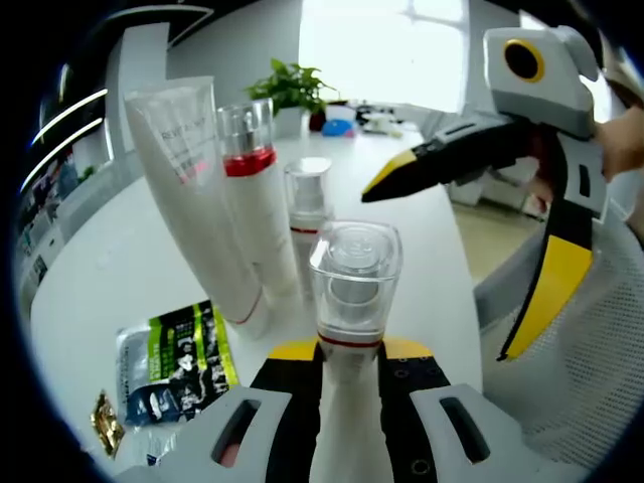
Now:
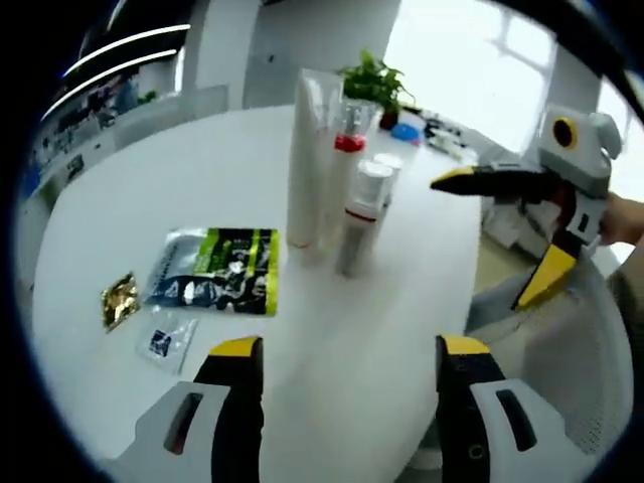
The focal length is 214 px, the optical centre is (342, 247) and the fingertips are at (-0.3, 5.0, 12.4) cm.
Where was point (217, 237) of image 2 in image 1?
[160, 329]
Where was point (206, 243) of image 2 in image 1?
[152, 339]
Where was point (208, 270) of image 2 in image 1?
[161, 374]
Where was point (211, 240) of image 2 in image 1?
[156, 334]
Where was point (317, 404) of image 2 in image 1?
out of view
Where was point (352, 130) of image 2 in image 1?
[250, 142]
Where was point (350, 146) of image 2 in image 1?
[254, 165]
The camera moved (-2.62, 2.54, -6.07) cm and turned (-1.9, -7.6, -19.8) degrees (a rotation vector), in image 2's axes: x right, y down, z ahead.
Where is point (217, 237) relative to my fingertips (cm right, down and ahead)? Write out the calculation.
Match in image 1: (160, 329)
Lens distortion: too large to triangulate
Depth by eye ≈ 23.0 cm
Right of the camera ≈ -15.3 cm
Down from the camera ≈ -1.2 cm
Offset = (right, down, depth) - fingertips = (-15.3, -1.2, 23.0) - (-0.3, 5.0, 12.4) = (-15.0, -6.2, 10.6) cm
Would closing now pinch that exact spot? no
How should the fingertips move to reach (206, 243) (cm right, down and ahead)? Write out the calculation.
Match in image 1: (152, 339)
Lens distortion: too large to triangulate
Depth by eye ≈ 22.0 cm
Right of the camera ≈ -16.3 cm
Down from the camera ≈ -0.6 cm
Offset = (right, down, depth) - fingertips = (-16.3, -0.6, 22.0) - (-0.3, 5.0, 12.4) = (-16.0, -5.6, 9.6) cm
Would closing now pinch that exact spot? no
